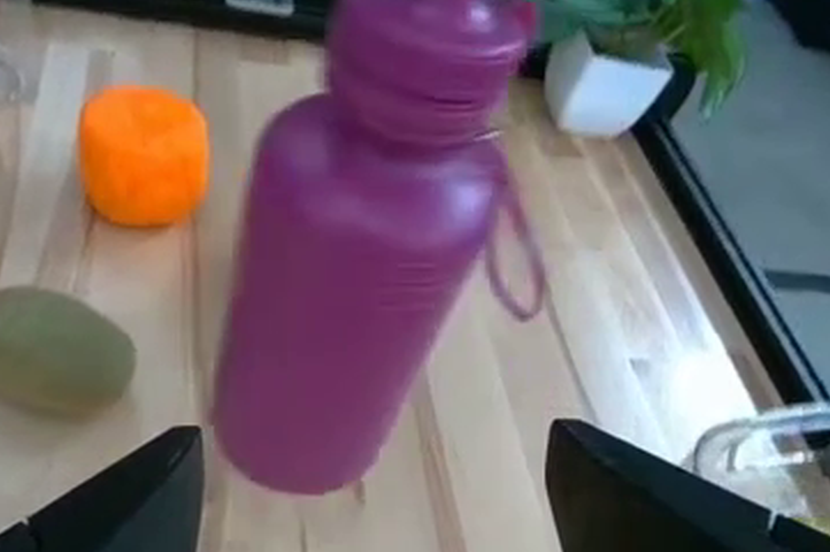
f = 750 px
Question: If the arm swaps the places of the green kiwi and the bottle at (382,192), which way does the green kiwi travel in the image, right or left?
Answer: Right

Question: Looking from the bottom of the picture upward, is the green kiwi seen earlier than the orange fruit at (143,125)?
Answer: Yes

Question: Which side edge of the image is the bottle at (382,192) not nearer to than the green kiwi, left or right?
Answer: Left

Question: If this photo were turned upside down, which would then appear lower in it: the bottle at (382,192) or the green kiwi?
Answer: The bottle

Question: Which fits the blank to make this true, closer to or farther from: 'the bottle at (382,192) is ___ the camera than the green kiwi'?
Answer: Closer to

